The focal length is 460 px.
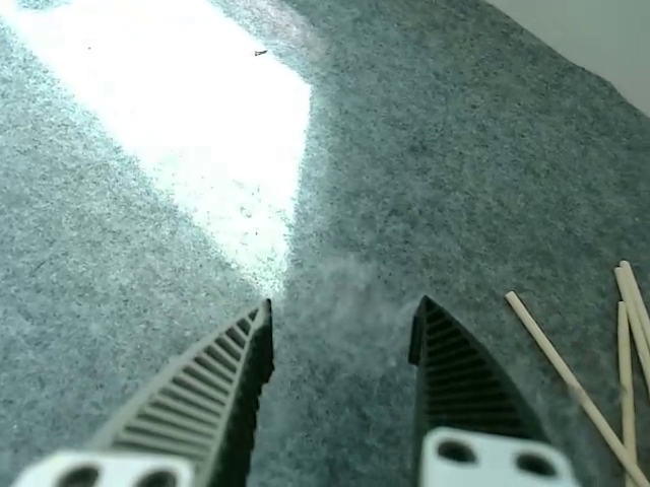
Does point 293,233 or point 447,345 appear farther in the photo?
point 293,233

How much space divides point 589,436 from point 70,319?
0.238 m

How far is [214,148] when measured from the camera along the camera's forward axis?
24.1cm

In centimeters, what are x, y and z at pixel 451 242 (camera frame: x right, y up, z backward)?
(6.7, 0.2, -24.2)

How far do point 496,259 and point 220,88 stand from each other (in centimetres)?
17.7

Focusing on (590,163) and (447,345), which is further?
(590,163)

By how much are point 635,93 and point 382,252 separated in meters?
0.226

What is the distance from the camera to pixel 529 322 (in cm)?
22.8

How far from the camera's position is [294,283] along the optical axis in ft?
0.717

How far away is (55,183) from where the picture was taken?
221 millimetres

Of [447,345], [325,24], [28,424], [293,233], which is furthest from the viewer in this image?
[325,24]

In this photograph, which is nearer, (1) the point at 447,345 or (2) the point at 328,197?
(1) the point at 447,345

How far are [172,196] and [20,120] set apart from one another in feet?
0.289

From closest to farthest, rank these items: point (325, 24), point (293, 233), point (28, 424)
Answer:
point (28, 424), point (293, 233), point (325, 24)

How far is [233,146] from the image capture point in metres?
0.244

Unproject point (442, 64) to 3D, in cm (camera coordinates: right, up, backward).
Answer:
(7.5, 11.6, -29.4)

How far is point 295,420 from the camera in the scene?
0.194 metres

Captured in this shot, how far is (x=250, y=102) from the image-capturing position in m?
0.257

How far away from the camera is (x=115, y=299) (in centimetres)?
20.3

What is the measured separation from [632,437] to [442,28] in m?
0.261

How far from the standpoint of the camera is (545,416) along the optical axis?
0.212 meters

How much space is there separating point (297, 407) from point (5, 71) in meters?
0.231

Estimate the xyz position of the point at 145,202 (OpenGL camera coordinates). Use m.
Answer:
(-0.087, 0.022, -0.223)
